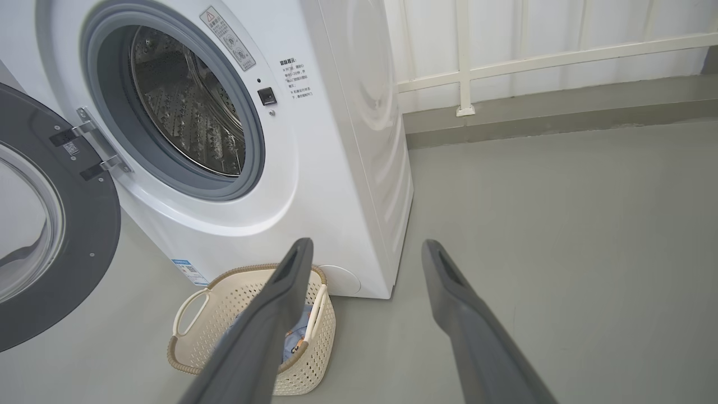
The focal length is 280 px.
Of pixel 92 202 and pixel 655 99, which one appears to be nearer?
pixel 92 202

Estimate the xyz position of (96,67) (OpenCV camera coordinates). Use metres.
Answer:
(-0.413, -0.215, 0.415)

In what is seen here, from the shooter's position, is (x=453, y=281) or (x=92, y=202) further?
(x=92, y=202)

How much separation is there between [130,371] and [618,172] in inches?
51.59

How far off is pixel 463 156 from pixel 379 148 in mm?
563

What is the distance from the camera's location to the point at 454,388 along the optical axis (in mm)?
428

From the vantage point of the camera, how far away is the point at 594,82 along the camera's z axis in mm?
995

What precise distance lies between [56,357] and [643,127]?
185.8 centimetres

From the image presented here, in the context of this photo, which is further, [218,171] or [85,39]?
[218,171]

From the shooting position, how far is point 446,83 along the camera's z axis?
103.0 centimetres

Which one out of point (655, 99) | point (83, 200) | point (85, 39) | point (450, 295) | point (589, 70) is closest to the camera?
point (450, 295)

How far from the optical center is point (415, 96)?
1139mm

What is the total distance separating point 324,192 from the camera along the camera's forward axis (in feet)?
1.404

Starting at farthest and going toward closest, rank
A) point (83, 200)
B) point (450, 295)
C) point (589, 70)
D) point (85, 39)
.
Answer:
point (589, 70) > point (83, 200) > point (85, 39) > point (450, 295)

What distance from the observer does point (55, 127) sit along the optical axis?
44.6cm

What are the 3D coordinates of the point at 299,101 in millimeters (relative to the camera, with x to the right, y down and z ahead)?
(-74, -127, 344)

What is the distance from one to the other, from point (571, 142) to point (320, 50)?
0.931m

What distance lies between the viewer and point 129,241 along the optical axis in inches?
43.86

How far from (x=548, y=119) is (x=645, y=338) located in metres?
0.741

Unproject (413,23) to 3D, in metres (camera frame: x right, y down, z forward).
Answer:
(0.195, -0.635, 0.965)

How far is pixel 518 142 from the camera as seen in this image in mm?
963

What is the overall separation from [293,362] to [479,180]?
71.3 cm

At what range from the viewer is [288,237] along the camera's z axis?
1.704 feet
